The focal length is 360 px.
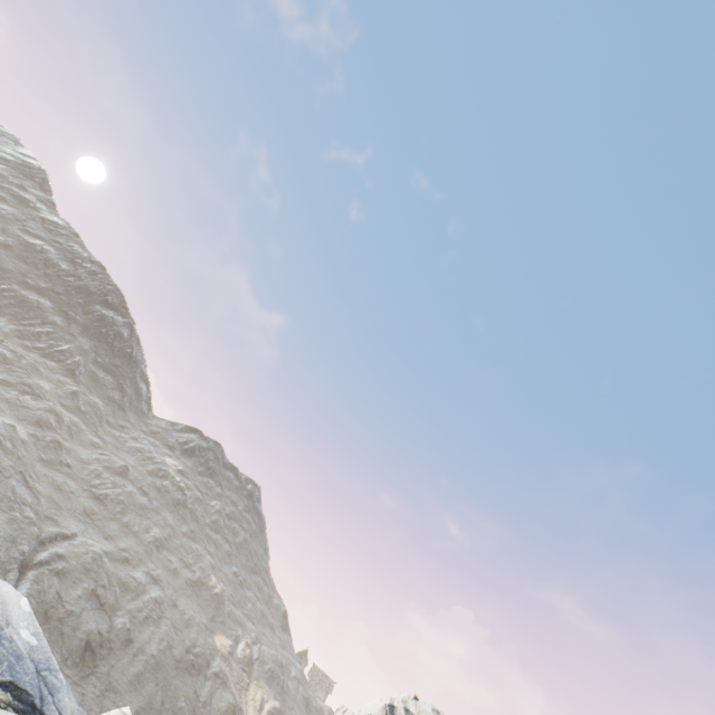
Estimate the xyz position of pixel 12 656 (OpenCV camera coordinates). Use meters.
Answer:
(-9.83, 8.52, 10.20)

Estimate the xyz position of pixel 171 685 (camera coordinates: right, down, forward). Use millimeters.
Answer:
(-16292, 28719, 31312)

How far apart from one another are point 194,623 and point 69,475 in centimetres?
2343

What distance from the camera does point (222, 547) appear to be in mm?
75125

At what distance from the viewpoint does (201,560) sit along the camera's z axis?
60656mm

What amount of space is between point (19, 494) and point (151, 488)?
3335 centimetres

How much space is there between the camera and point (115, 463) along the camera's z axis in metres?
55.9

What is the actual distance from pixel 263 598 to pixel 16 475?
65503 mm

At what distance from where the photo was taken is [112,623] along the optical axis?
3011 cm

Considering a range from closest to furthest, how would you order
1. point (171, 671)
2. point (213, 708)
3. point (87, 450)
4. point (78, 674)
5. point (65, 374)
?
point (78, 674) < point (171, 671) < point (213, 708) < point (87, 450) < point (65, 374)

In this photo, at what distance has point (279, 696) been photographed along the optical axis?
4912 cm

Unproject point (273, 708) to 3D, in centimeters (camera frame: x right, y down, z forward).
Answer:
(-1044, 4349, 4425)

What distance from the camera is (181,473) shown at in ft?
260

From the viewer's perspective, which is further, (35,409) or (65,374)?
(65,374)

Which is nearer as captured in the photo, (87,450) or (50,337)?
(87,450)

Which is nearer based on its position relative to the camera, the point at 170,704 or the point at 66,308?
the point at 170,704

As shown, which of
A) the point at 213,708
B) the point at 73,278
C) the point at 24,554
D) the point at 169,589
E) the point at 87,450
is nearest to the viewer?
the point at 24,554

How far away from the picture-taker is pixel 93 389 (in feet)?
227

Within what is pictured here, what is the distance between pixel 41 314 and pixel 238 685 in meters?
68.2

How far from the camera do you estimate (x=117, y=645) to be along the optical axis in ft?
94.6

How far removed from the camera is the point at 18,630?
36.4 ft

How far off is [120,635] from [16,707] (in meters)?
26.7

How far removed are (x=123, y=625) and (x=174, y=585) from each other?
54.7ft
